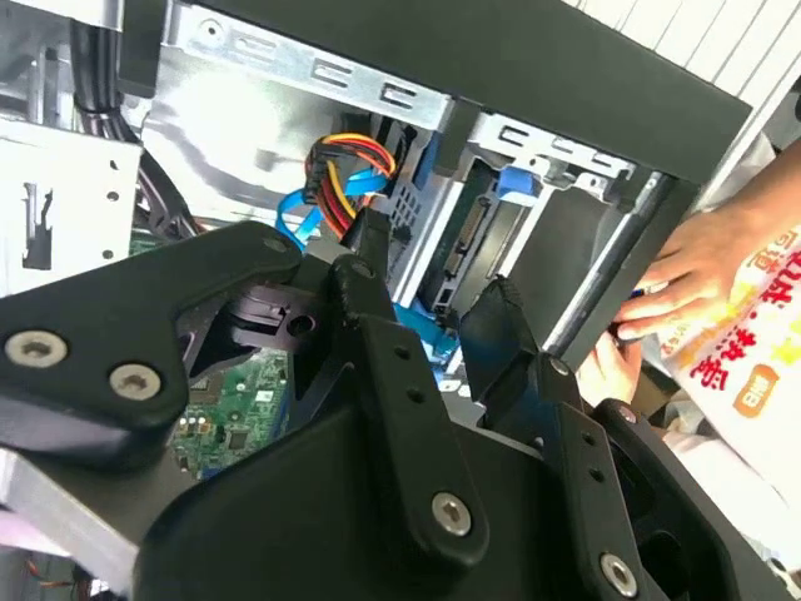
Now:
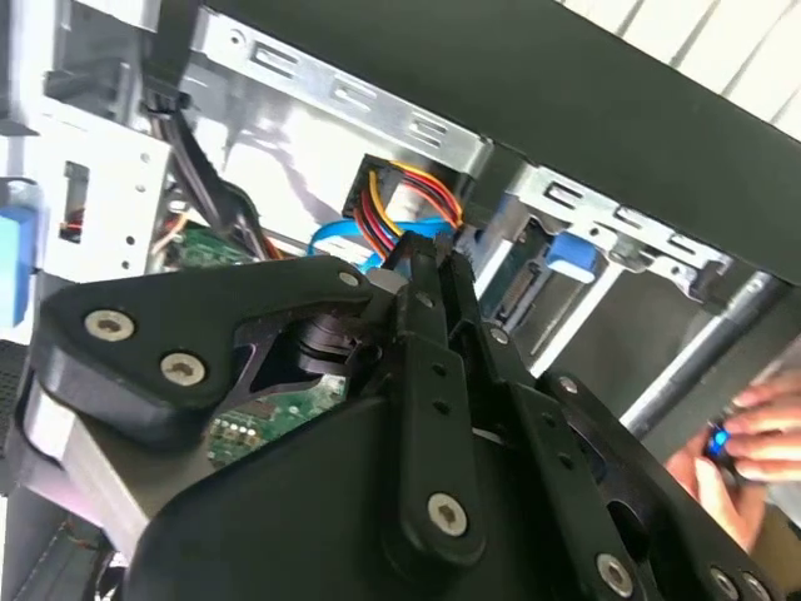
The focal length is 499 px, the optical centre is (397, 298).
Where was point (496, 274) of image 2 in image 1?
[452, 214]
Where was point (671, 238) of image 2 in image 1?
[594, 157]
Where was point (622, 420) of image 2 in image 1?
[565, 313]
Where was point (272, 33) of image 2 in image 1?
[251, 20]
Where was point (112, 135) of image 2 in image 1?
[72, 146]
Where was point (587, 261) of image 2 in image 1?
[529, 187]
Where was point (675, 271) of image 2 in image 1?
[592, 183]
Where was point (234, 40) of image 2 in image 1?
[211, 31]
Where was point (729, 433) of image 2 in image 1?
hidden
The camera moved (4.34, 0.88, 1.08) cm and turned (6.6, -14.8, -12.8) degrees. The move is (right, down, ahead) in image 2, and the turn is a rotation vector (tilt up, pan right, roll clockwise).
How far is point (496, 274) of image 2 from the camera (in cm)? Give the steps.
In image 1: (452, 214)
Lens distortion: small
With the camera's turn undone = (452, 214) rotated by (-6.6, 14.8, 12.8) degrees = (599, 298)
Disparity in x = 599 − 496 = 103 px
Pixels from centre = 599 − 397 = 202 px
Depth = (focal length × move right − pixels from centre × move ahead) ÷ disparity = (499 × 4.34 − 202 × 1.08) ÷ 103 = (2165.66 − 218.16) ÷ 103 = 1947.5 ÷ 103 = 18.9 cm
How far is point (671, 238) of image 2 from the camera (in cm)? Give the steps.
In image 1: (594, 157)
Lens distortion: small
With the camera's turn undone = (594, 157) rotated by (-6.6, 14.8, 12.8) degrees = (782, 268)
Disparity in x = 782 − 671 = 111 px
Pixels from centre = 782 − 397 = 385 px
Depth = (focal length × move right − pixels from centre × move ahead) ÷ disparity = (499 × 4.34 − 385 × 1.08) ÷ 111 = (2165.66 − 415.8) ÷ 111 = 1749.86 ÷ 111 = 15.8 cm
